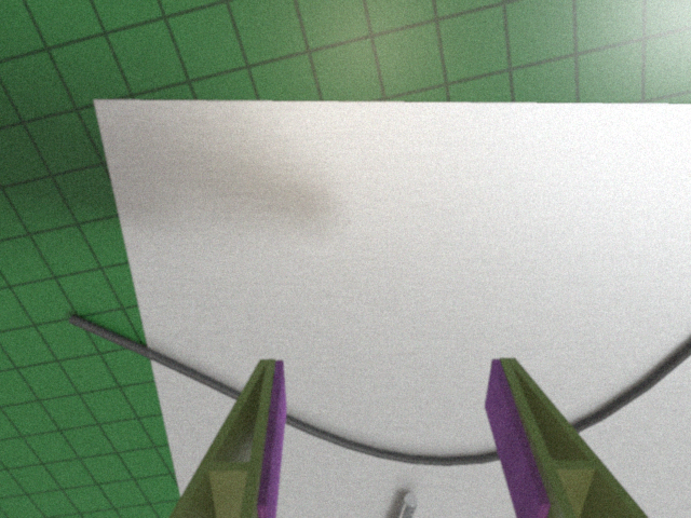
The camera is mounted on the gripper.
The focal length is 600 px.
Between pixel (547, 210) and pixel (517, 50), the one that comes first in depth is pixel (517, 50).
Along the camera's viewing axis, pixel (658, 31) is 0.15 m out.
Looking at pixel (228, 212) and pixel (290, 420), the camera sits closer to pixel (228, 212).
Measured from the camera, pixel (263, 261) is 0.19 m away.
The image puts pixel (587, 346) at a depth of 0.21 m.
